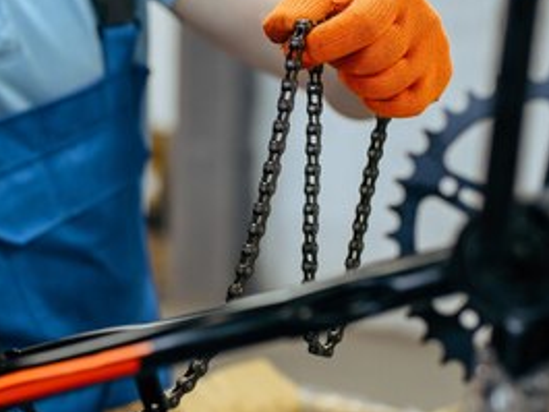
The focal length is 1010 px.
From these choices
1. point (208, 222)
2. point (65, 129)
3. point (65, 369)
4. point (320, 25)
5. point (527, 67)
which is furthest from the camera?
point (208, 222)

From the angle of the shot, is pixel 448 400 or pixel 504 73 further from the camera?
pixel 448 400

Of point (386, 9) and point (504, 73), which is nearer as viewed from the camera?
point (504, 73)

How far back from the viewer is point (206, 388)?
1.42 metres

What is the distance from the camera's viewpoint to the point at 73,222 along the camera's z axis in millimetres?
1207

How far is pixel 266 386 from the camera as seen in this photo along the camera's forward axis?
1480mm

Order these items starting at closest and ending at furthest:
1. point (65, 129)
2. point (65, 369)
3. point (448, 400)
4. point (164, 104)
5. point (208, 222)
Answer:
point (65, 369), point (65, 129), point (448, 400), point (208, 222), point (164, 104)

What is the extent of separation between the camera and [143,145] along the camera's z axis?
1337 mm

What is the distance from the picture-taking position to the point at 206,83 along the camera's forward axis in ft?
14.8

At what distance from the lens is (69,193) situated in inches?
47.0

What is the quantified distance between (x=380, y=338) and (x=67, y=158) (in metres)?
3.17

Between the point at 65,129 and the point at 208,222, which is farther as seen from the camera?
the point at 208,222

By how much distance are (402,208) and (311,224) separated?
1.19 feet

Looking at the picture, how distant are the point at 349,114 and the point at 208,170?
345 cm

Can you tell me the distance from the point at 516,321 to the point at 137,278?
2.78 feet

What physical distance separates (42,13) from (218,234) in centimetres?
342

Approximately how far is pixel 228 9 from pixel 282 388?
0.57m

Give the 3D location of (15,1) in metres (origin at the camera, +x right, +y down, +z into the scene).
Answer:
(-0.31, -0.25, 1.20)

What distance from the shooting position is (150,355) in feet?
2.05

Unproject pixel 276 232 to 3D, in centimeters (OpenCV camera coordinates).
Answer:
(1, 12, 445)

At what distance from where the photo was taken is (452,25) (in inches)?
159

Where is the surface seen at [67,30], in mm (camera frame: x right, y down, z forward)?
(-252, -215, 1219)

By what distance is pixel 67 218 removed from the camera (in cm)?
119
